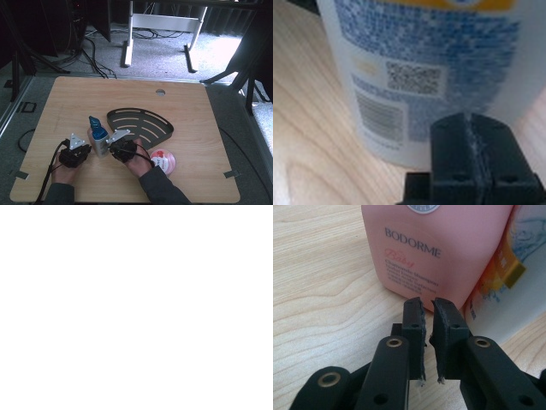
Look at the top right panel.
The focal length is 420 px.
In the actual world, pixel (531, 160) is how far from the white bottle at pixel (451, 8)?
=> 94 millimeters
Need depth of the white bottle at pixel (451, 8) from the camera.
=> 86 millimeters
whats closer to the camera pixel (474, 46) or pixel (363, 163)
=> pixel (474, 46)
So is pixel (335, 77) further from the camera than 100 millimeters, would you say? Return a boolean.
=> true
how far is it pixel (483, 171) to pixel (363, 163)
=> 82 millimeters
